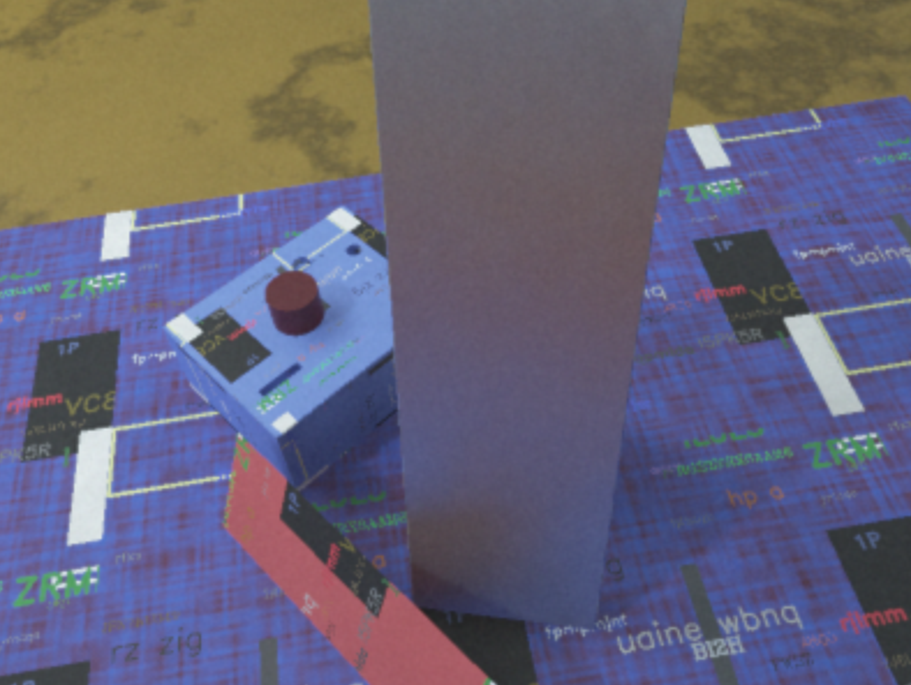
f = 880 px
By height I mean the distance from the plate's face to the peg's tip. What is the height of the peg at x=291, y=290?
1.6 cm
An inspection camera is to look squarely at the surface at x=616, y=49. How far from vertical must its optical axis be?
77°
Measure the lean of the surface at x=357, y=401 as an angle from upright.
0°
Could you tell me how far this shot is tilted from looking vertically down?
38°
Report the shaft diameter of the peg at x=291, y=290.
2.2 cm
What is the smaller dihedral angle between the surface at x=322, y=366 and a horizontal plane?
0°
